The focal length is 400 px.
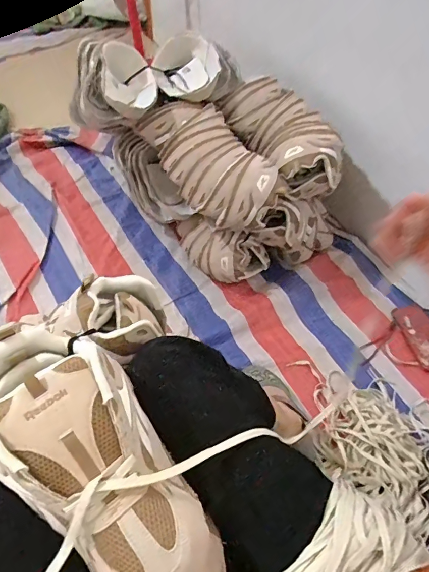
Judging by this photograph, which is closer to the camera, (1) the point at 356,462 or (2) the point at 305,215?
(1) the point at 356,462

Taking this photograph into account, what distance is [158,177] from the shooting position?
0.97 metres

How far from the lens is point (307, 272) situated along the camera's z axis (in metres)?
0.98

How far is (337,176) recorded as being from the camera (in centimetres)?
80.1

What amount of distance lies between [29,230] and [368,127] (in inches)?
37.73

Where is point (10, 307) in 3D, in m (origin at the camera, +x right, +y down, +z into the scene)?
(-0.466, 0.049, 0.909)

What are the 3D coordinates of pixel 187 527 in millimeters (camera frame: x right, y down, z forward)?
(-22, 198, 326)

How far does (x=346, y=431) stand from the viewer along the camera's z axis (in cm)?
71.8

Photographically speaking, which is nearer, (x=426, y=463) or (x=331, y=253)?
(x=426, y=463)

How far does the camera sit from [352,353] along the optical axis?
852 millimetres

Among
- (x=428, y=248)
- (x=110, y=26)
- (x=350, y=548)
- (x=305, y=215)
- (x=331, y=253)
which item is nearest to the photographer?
(x=350, y=548)

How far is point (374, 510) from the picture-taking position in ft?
1.20

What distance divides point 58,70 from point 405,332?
169.7 cm

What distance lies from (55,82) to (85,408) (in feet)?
5.88

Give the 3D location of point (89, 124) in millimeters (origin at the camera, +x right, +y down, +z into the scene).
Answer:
(-260, -335, 822)

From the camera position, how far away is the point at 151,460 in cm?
35.8

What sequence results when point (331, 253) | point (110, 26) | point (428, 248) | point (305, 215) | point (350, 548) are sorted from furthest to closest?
point (110, 26), point (331, 253), point (305, 215), point (428, 248), point (350, 548)

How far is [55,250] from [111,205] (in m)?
0.22

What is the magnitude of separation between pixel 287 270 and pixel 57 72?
1422 millimetres

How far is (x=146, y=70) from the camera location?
938 millimetres

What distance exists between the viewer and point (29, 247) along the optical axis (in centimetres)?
103.7

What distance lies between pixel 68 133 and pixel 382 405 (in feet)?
3.96

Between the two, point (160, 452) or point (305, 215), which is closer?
point (160, 452)
